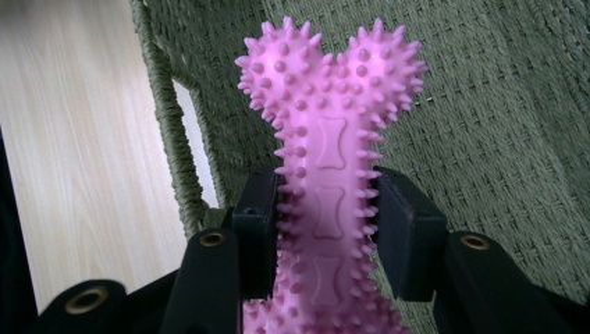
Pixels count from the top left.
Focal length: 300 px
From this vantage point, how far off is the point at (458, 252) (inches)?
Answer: The depth is 2.4 in.
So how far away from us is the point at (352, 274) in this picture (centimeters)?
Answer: I'd estimate 7.4 cm.
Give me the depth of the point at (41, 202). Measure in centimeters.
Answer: About 29.9 cm from the camera.
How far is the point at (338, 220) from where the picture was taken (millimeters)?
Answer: Maybe 74 mm.
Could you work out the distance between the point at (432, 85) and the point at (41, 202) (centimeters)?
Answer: approx 37.9 cm
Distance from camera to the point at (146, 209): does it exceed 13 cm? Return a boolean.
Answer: true
